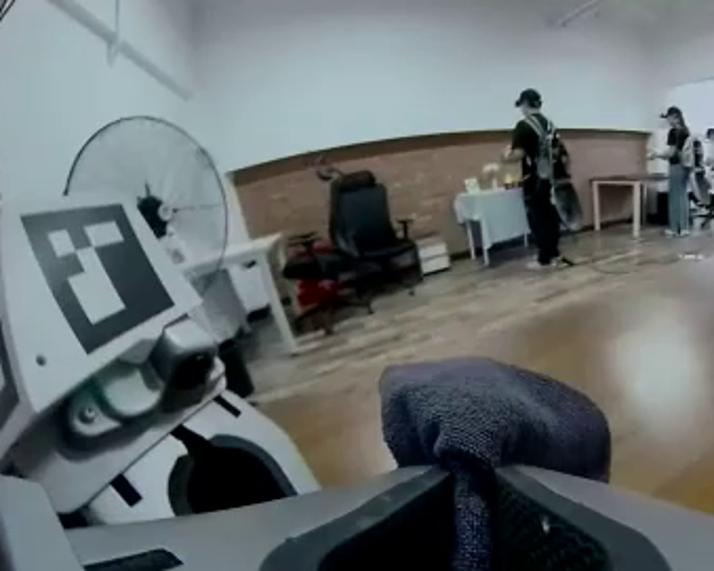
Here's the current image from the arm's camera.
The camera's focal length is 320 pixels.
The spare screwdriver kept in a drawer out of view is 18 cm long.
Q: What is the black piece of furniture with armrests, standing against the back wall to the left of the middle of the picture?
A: It is a black office chair.
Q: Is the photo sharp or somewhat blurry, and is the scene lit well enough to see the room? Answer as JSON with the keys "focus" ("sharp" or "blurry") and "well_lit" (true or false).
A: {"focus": "blurry", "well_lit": true}
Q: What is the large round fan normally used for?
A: It is normally used to blow air around and keep people cool.
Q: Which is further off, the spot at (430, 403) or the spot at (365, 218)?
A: the spot at (365, 218)
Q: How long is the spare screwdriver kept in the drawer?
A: The spare screwdriver is 18 cm long.
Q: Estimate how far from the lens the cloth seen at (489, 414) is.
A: ~0.09 meters
